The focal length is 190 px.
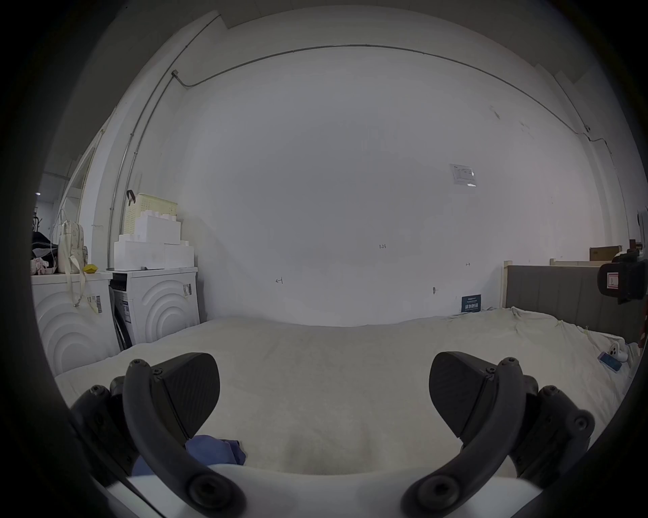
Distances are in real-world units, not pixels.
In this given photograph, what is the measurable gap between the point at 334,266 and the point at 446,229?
782 mm

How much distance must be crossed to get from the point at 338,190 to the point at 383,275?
0.60 m

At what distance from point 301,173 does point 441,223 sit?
0.98 m

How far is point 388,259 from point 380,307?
0.29 m

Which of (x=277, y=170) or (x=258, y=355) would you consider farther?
(x=277, y=170)

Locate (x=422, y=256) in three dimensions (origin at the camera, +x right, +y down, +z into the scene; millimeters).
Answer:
(612, -19, 1100)

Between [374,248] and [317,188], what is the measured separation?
1.735ft

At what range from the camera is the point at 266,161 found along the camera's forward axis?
1.22 m

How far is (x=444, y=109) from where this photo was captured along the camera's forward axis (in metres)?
1.06

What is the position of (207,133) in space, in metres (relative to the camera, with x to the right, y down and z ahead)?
(-1.084, -1.166, 1.294)

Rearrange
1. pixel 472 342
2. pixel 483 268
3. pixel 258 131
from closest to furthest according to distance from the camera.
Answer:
pixel 472 342 → pixel 483 268 → pixel 258 131

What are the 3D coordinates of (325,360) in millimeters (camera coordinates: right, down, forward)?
(5, 378, 655)

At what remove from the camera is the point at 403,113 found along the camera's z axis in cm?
110.8

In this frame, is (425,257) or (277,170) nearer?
(425,257)

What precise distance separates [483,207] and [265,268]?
160.8 cm

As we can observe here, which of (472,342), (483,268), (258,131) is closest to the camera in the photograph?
(472,342)

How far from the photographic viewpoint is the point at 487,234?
3.415 ft

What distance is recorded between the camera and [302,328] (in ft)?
3.40

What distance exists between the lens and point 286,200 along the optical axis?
1.20m

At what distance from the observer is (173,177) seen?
4.372 feet

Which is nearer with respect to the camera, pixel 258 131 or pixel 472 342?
pixel 472 342

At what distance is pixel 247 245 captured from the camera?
1227mm

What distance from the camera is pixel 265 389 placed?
453mm
